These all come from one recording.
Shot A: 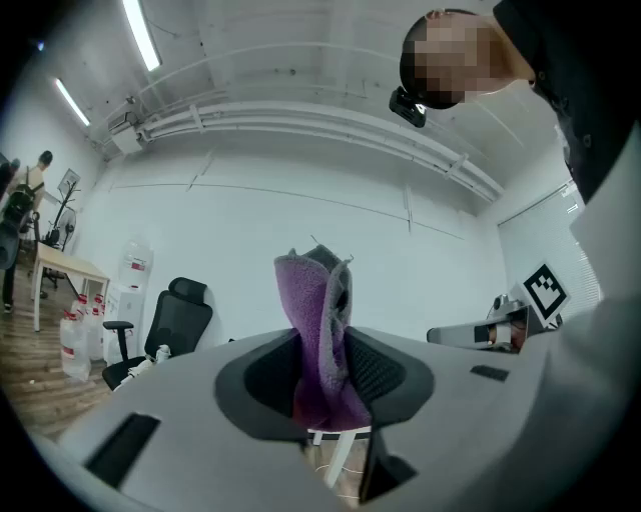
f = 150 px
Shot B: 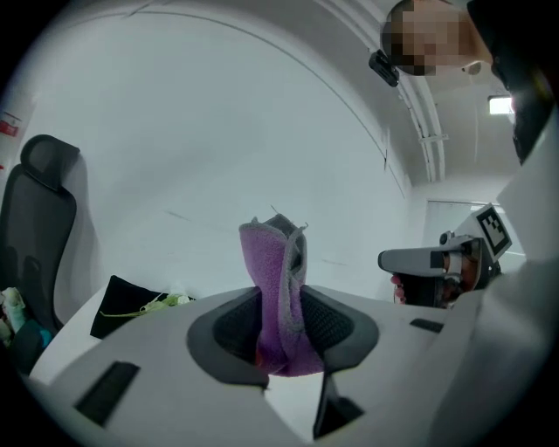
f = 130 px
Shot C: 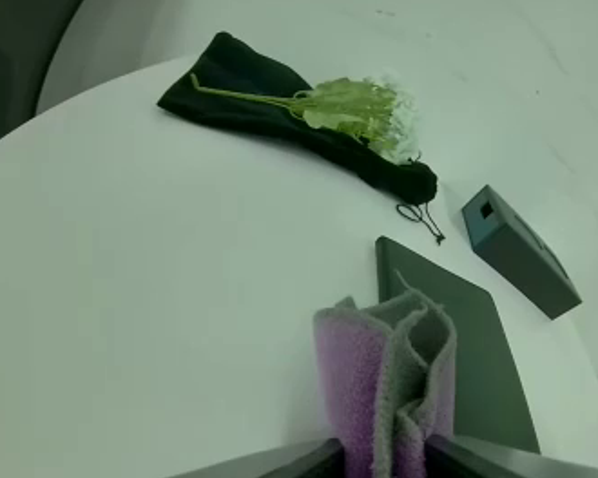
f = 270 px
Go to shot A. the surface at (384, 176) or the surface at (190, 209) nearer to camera surface at (190, 209)
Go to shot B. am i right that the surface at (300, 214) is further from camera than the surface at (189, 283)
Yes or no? yes
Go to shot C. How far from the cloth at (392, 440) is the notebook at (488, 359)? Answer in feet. 0.5
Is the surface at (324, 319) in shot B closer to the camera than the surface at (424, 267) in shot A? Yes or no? yes
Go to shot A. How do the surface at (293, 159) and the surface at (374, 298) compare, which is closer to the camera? surface at (374, 298)
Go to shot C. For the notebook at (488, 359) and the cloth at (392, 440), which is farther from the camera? notebook
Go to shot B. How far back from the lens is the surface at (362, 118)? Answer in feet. 2.7
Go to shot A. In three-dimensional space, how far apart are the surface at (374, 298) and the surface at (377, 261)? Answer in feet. 1.1
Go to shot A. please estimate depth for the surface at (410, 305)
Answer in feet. 4.0
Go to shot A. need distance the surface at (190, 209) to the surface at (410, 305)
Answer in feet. 7.9
